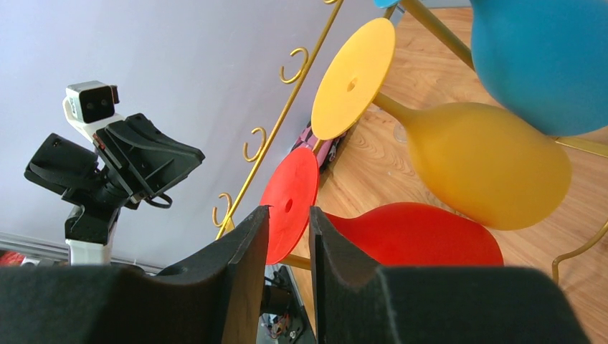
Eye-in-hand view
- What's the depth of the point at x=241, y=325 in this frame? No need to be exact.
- 8 centimetres.
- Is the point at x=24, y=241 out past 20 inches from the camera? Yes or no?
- Yes.
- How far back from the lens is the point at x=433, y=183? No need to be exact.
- 21 centimetres.
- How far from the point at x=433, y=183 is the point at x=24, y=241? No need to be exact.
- 103 centimetres.
